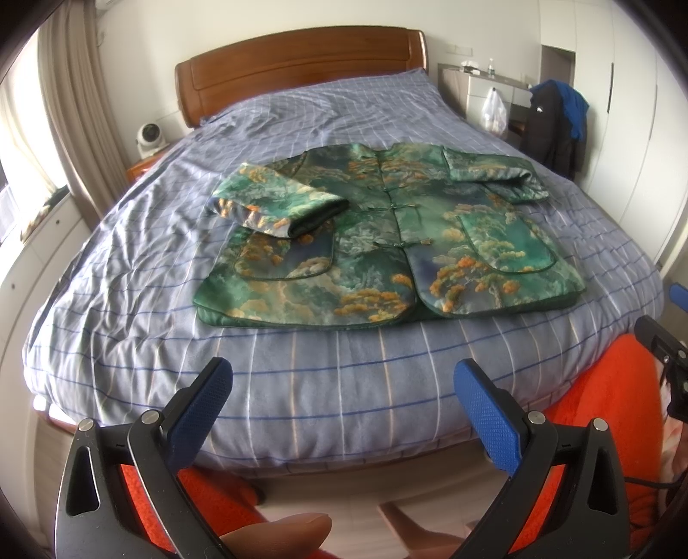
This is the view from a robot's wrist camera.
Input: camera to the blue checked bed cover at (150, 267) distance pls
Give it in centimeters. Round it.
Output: 42
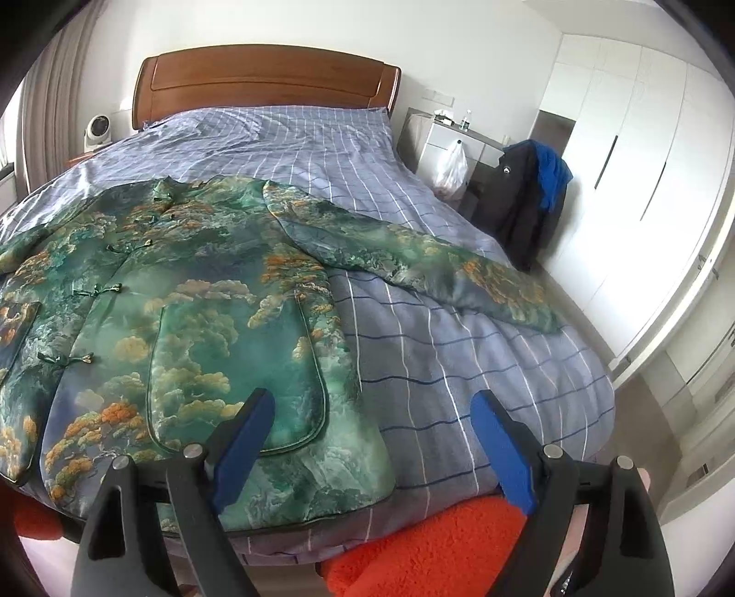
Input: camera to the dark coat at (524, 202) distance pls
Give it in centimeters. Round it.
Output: 159
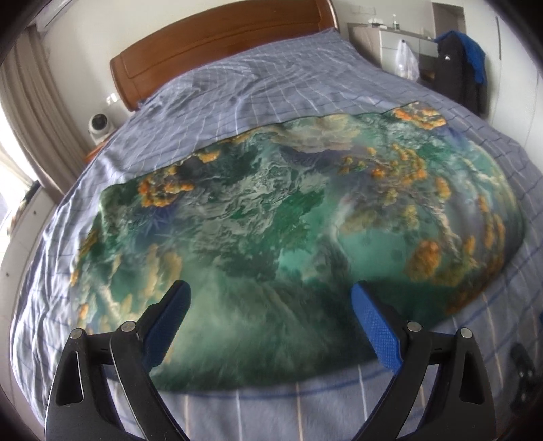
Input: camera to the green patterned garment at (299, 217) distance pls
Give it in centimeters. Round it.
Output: 15
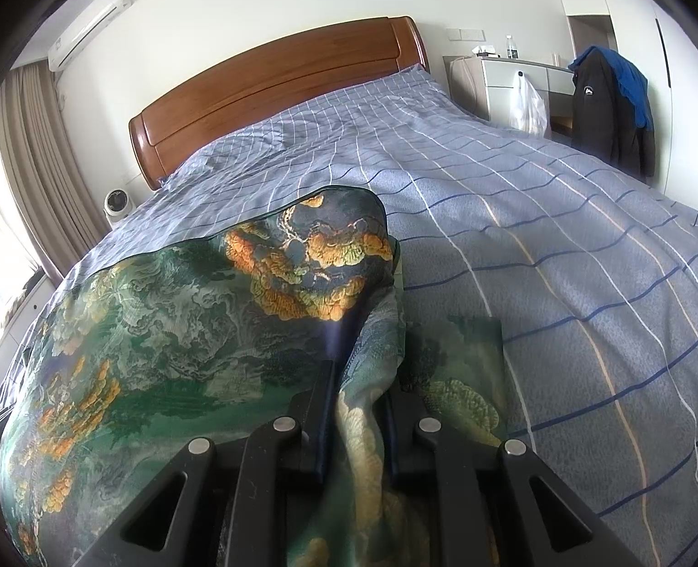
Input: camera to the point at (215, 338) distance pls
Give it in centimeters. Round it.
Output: 12
